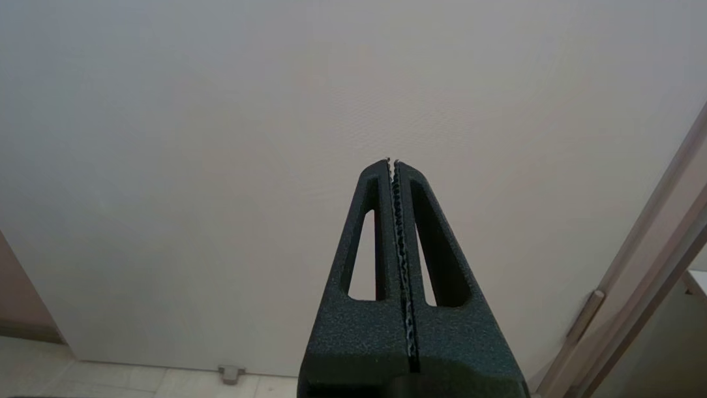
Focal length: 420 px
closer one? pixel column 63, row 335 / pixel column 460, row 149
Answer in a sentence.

Of the two, pixel column 63, row 335 and pixel column 460, row 149, the one nearest the camera is pixel column 460, row 149.

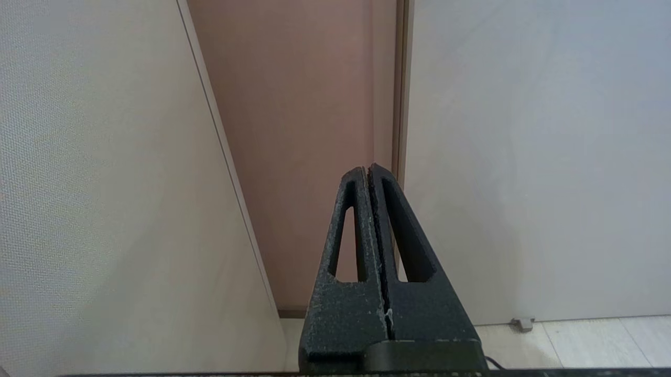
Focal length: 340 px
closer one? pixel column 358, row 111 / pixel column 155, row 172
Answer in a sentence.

Of the two, pixel column 358, row 111 and pixel column 155, row 172, the one nearest the camera is pixel column 155, row 172.

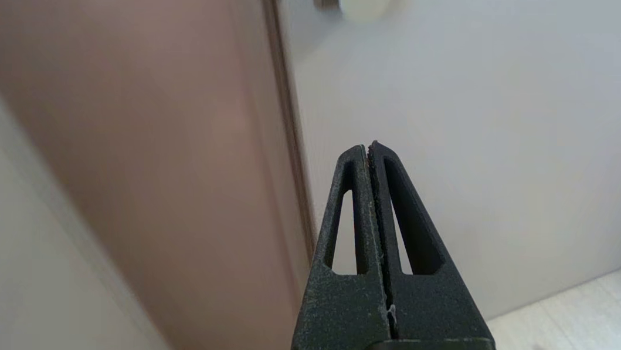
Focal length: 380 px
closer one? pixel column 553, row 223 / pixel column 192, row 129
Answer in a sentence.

Of the two, pixel column 553, row 223 and pixel column 192, row 129, the one nearest the camera is pixel column 192, row 129.

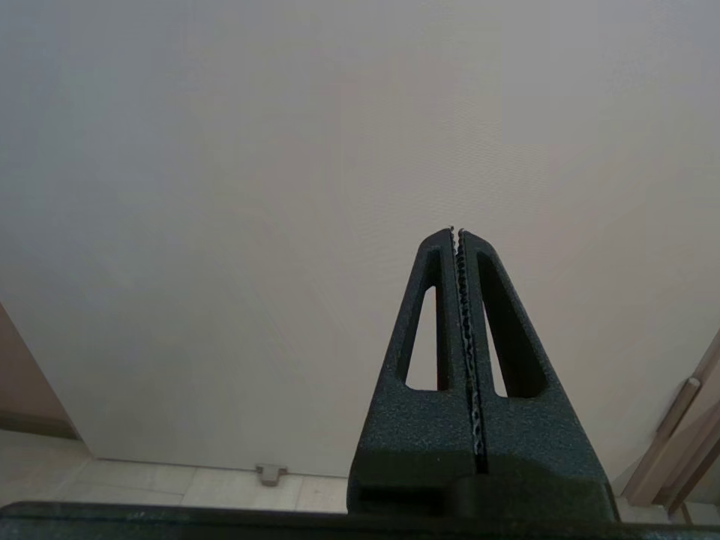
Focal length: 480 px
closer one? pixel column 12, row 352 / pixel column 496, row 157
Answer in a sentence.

Of the two, pixel column 12, row 352 and pixel column 496, row 157, the one nearest the camera is pixel column 496, row 157.

